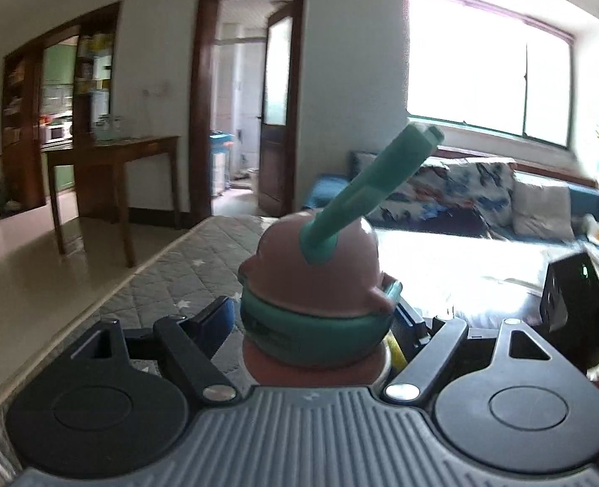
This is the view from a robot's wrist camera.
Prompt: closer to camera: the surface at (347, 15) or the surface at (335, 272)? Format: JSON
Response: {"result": "surface at (335, 272)"}

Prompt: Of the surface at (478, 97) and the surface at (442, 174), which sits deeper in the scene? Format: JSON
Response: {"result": "surface at (478, 97)"}

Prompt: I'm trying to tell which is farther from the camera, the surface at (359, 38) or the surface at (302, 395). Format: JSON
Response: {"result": "surface at (359, 38)"}

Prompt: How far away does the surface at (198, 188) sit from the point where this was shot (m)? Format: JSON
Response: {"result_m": 2.47}

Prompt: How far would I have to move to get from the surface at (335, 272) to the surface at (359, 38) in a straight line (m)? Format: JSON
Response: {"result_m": 2.29}

